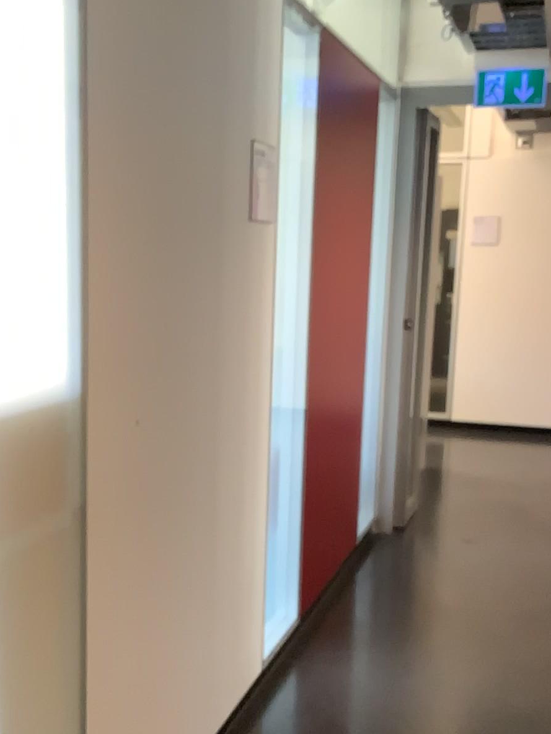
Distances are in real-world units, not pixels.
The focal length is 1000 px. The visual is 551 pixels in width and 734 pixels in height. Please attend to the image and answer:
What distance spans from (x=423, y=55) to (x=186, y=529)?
10.4ft

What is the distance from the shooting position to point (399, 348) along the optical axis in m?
5.03

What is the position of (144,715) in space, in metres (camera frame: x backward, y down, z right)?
(-2.26, 0.81, -0.30)

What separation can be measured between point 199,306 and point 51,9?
0.90 m

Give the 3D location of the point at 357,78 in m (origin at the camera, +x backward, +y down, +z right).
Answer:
(-3.82, -1.07, 0.31)

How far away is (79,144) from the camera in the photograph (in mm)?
1825

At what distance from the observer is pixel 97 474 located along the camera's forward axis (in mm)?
1957

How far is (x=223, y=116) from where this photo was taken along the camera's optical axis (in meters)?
2.56

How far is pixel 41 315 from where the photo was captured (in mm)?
1753

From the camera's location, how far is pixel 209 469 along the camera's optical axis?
2623 mm

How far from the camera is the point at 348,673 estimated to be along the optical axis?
3352 mm

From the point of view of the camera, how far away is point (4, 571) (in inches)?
65.2

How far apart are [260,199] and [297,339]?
661 mm

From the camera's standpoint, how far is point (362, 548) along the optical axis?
4.84 meters

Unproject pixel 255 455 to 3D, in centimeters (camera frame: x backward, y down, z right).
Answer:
(-305, 27, -6)

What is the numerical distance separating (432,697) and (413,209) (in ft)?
8.66

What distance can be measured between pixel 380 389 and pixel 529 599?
49.6 inches
